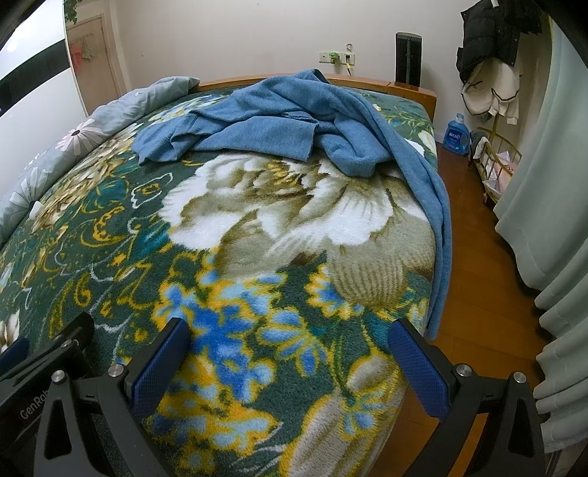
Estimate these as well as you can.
[request] Along the viewing direction, how far away is point (316, 416)?
[reply] around 3.4 inches
[request] Compared with point (159, 78), is point (274, 265) farther from the camera? Answer yes or no.
[reply] no
[request] Out of point (392, 124) and point (266, 261), which is closer in?
[reply] point (266, 261)
